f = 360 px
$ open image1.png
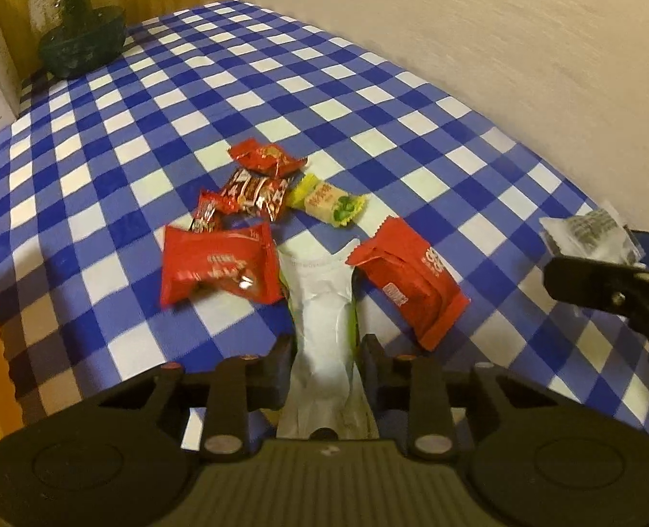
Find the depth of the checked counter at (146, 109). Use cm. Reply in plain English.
28.5 cm, roughly.
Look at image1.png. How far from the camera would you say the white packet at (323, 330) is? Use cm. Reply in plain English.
It's 15.0 cm away.
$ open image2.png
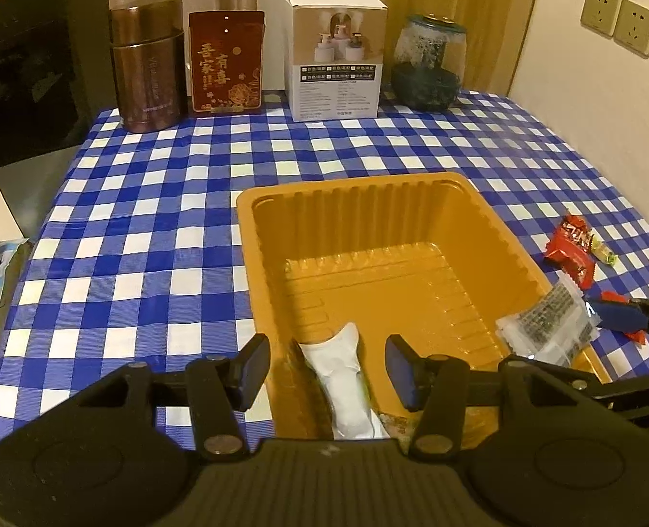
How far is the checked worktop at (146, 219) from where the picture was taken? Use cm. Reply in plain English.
Approximately 33.8 cm.
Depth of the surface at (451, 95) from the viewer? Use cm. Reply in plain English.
54.4 cm, roughly.
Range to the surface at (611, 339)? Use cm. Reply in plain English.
Close to 27.4 cm.
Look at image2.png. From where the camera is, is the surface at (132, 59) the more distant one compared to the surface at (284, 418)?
Yes.
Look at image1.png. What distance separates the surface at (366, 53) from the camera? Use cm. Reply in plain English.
About 35.7 cm.
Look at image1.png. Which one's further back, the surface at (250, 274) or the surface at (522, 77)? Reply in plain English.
The surface at (522, 77) is more distant.
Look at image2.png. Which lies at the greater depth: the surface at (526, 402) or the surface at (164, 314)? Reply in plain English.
The surface at (164, 314) lies farther out.
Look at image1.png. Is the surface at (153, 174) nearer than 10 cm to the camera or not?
No.
